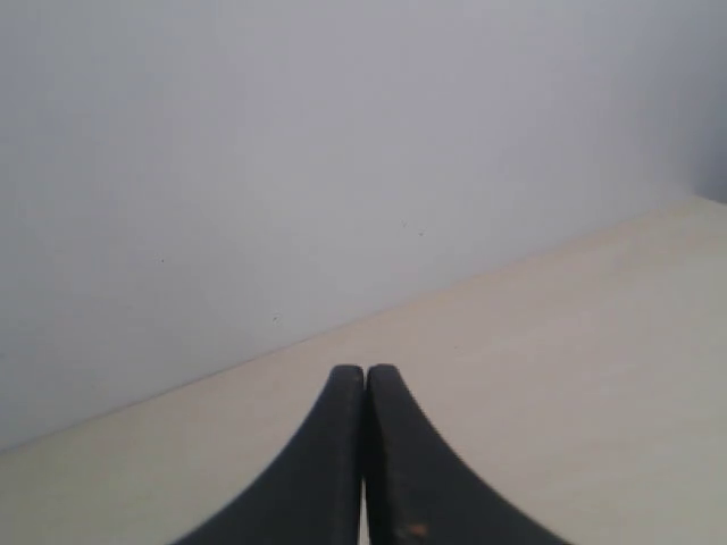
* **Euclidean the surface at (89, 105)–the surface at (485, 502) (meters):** 0.608
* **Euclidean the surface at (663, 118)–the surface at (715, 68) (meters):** 0.073
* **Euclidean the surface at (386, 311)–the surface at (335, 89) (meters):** 0.278
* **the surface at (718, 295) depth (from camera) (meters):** 0.502
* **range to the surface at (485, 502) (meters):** 0.070
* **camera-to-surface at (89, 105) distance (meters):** 0.572
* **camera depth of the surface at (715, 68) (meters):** 0.629
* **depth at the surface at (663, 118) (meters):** 0.646
